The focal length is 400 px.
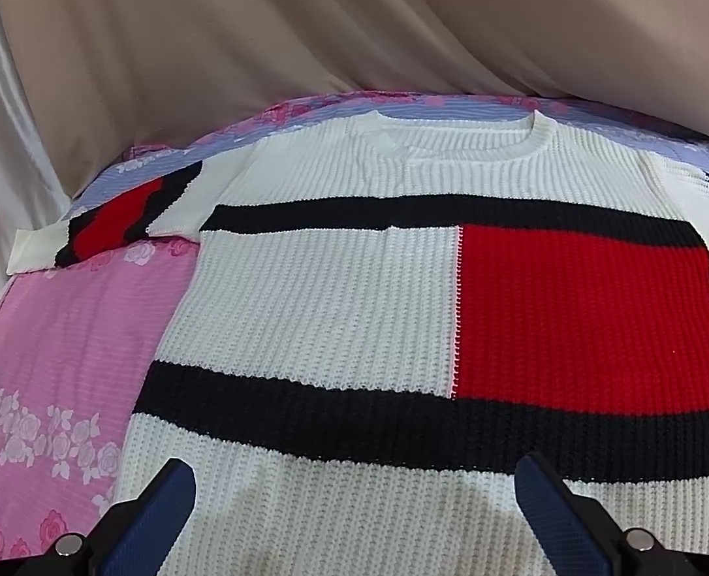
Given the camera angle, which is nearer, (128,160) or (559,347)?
(559,347)

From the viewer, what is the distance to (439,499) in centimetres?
19.0

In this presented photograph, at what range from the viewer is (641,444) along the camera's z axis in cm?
18.6

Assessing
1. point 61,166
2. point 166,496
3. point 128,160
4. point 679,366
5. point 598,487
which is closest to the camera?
point 166,496

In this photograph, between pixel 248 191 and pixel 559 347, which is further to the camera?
pixel 248 191

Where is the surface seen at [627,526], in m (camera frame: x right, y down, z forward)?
(0.154, 0.125, 0.155)

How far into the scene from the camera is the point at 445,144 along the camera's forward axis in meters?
0.419

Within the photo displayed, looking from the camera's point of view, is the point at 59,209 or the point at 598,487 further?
the point at 59,209

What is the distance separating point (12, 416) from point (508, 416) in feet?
1.420

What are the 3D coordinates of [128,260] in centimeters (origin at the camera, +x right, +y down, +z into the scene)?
(-24.6, -3.7, 39.2)

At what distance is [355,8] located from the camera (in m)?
0.463

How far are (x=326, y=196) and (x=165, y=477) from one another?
323 millimetres

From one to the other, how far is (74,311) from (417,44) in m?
0.558

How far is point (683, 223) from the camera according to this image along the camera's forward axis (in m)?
0.307

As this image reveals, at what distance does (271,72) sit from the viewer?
1.841 feet

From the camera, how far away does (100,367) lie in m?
0.296

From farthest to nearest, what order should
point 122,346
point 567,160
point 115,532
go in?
1. point 567,160
2. point 122,346
3. point 115,532

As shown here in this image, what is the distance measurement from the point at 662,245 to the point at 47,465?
0.569 metres

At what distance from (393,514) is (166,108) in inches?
26.41

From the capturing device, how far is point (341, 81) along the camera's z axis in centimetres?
59.1

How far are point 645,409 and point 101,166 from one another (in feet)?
2.570

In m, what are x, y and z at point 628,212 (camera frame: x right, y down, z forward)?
(0.265, -0.083, 0.322)

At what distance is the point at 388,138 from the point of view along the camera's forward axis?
1.434 ft
